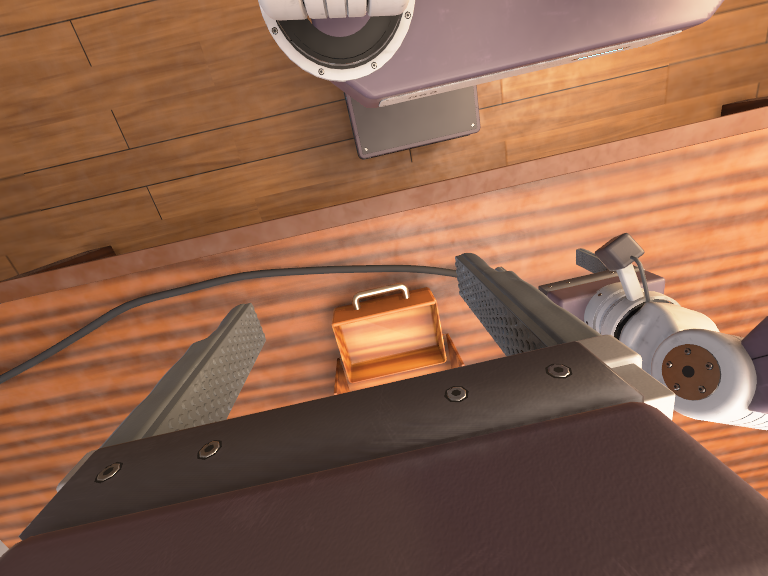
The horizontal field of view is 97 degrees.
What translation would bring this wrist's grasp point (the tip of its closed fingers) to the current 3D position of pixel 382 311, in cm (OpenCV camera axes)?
(1.1, 3.8, 44.7)

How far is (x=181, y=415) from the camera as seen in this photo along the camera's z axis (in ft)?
0.346

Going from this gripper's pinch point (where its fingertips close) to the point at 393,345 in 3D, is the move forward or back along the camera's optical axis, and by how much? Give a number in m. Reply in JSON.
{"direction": "forward", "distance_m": 0.576}

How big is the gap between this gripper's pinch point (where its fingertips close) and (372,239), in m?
0.501

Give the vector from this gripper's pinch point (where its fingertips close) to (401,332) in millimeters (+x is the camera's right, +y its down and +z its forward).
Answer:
(53, 93, 565)

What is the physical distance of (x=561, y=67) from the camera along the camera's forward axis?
1.229m

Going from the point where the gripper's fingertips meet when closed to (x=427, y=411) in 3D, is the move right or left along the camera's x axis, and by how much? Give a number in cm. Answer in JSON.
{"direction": "right", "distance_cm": 2.2}

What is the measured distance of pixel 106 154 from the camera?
4.004 feet

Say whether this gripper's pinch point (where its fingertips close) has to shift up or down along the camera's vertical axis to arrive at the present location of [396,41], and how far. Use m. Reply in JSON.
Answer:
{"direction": "up", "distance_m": 0.246}

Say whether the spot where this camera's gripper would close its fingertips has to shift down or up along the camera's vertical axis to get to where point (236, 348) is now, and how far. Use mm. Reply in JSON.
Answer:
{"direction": "down", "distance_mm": 21}

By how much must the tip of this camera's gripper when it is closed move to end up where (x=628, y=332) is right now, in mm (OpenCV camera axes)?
(229, 33, 111)

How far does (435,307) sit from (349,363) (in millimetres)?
234

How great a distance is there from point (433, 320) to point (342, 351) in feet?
0.686

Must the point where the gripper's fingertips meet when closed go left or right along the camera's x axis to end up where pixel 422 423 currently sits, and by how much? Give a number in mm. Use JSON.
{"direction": "right", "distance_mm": 21}

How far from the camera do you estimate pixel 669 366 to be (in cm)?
25.3

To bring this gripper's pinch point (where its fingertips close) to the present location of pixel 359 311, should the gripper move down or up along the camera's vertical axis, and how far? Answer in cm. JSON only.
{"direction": "down", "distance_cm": 4.0}

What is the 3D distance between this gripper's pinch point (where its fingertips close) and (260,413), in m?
0.113

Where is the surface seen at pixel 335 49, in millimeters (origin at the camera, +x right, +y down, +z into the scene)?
(-47, -232, 328)

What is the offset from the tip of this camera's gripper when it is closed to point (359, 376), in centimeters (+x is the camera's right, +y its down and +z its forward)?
(-3.8, 18.4, 53.8)

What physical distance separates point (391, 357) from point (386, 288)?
0.192m
